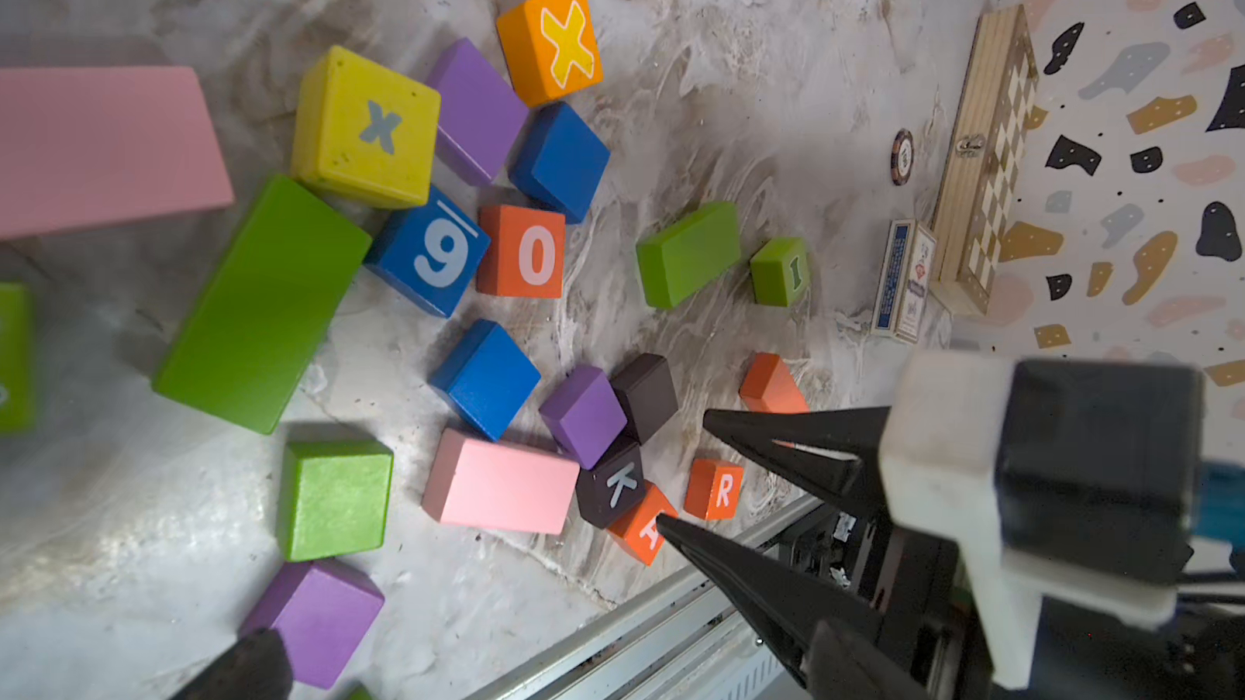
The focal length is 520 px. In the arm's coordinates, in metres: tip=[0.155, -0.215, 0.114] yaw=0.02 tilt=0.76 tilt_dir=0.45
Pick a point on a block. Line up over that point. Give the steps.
Block: pixel (254, 331)
Going straight down, the gripper lands at: (362, 484)
Gap right in the image ≈ -0.026 m
Gap up in the image ≈ 0.048 m
Image right, in the arm's axes = (cos(yaw), sin(yaw)) = (cos(0.02), sin(0.02)) = (1.000, 0.020)
Image up, in the arm's axes = (-sin(yaw), cos(yaw)) = (-0.020, 1.000)
Move = gap right * image right + gap up * image up = -0.026 * (1.000, 0.020) + 0.048 * (-0.020, 1.000) = (-0.027, 0.047) m
Goal = tip + move = (0.155, -0.215) + (-0.027, 0.047) = (0.128, -0.168) m
Length of the move = sqrt((-0.027)^2 + 0.047^2) = 0.054 m
Lined up to begin with (within 0.02 m)? 0.054 >= 0.02, so no
